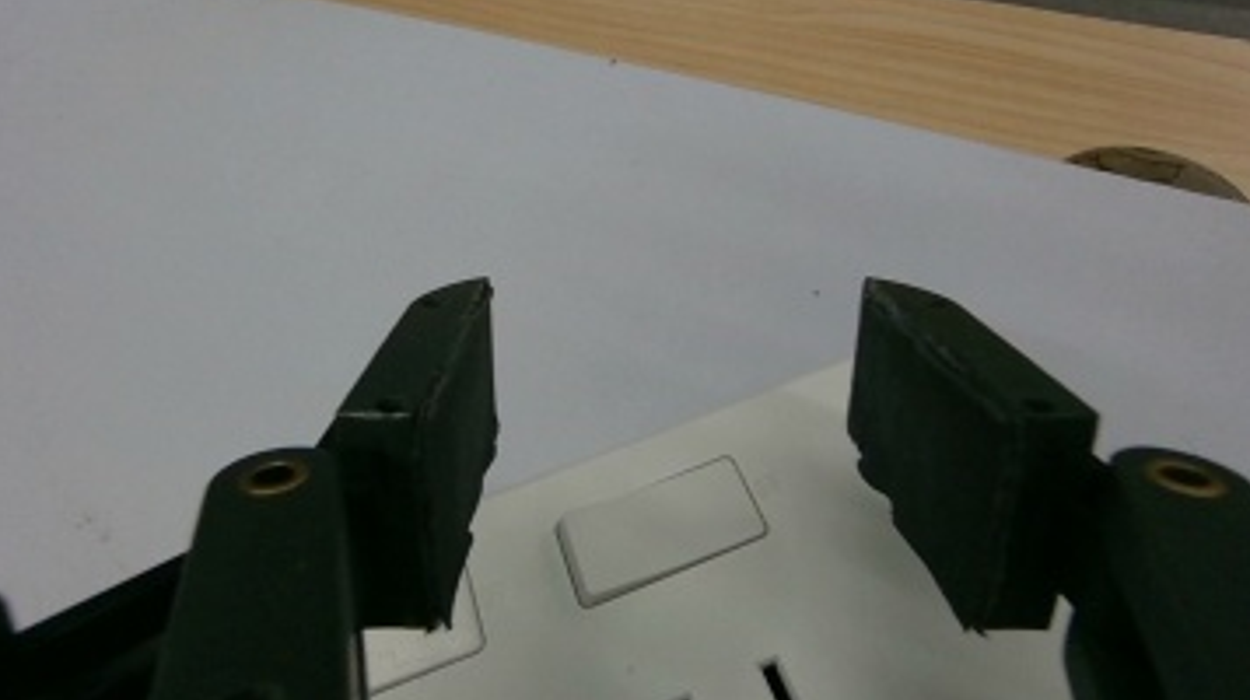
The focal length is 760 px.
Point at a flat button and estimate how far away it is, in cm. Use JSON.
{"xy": [663, 530], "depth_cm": 11.3}
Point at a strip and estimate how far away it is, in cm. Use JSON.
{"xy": [845, 638], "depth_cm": 10.1}
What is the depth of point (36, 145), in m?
0.239
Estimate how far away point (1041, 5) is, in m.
1.237
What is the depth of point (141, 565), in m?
0.146
